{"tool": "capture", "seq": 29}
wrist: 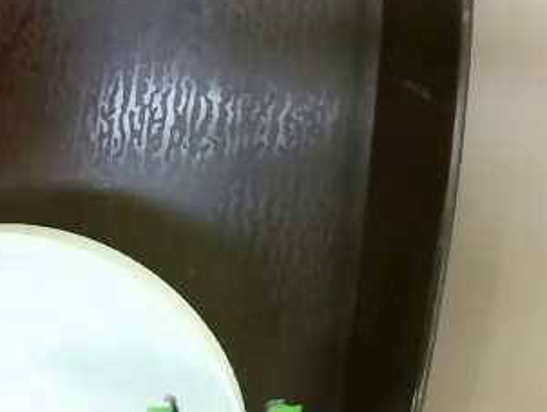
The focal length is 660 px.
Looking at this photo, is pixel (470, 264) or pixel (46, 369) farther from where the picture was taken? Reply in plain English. Pixel (470, 264) is farther.
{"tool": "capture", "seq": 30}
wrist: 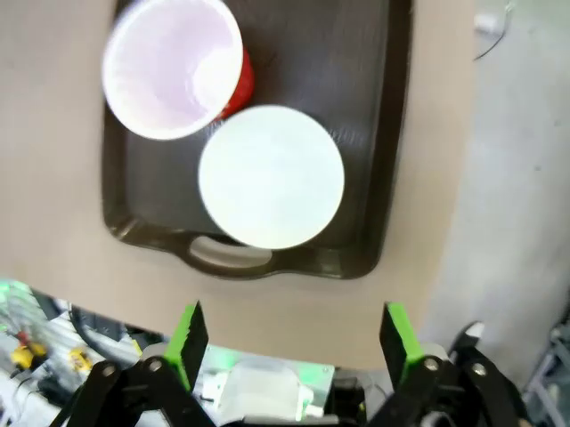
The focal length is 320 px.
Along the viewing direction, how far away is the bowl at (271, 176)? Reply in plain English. Looks like 25.2 cm.
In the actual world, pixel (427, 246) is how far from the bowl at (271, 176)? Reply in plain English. Roughly 17.2 cm.
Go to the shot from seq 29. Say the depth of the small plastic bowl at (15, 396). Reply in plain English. About 16.2 cm from the camera.
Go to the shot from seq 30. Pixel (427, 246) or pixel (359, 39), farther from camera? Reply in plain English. Pixel (427, 246), by depth.
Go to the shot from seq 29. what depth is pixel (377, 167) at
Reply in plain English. About 18.2 cm from the camera.
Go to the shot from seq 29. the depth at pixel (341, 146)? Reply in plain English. It's roughly 18.3 cm from the lens.
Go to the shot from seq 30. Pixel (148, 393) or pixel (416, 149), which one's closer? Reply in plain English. Should be pixel (148, 393).
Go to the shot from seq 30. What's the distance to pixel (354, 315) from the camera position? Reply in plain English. Close to 33.7 cm.
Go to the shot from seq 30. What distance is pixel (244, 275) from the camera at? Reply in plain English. Roughly 30.2 cm.
